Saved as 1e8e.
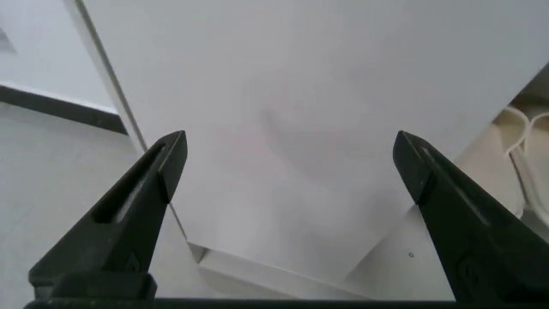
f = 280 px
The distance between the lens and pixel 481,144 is 27.9cm.
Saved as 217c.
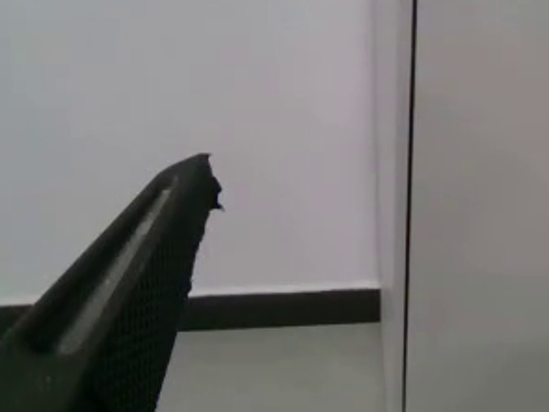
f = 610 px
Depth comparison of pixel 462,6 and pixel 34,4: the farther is pixel 34,4.
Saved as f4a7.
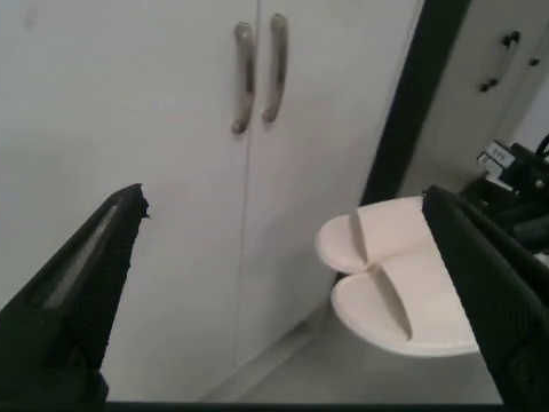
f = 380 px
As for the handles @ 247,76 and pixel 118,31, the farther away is the handles @ 247,76.
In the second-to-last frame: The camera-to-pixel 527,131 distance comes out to 34.5cm.
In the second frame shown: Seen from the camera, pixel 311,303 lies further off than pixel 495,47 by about 46.3cm.
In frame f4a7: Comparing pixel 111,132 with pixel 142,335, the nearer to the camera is pixel 111,132.
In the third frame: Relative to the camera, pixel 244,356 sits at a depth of 51.8cm.
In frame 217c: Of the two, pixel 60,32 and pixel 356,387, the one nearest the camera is pixel 60,32.
